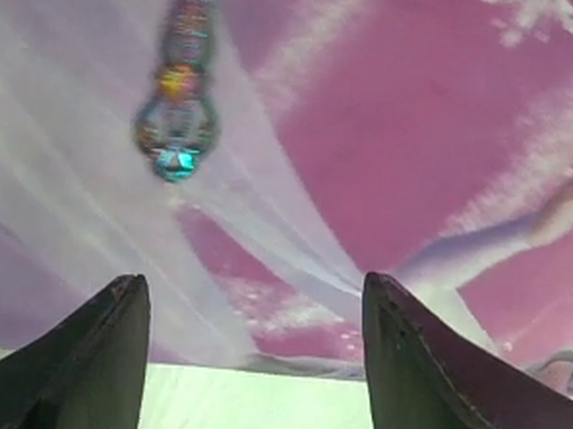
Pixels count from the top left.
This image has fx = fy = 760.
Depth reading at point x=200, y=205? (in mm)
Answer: 249
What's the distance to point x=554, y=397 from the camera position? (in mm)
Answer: 88
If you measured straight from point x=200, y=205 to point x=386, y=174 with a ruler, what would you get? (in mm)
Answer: 64
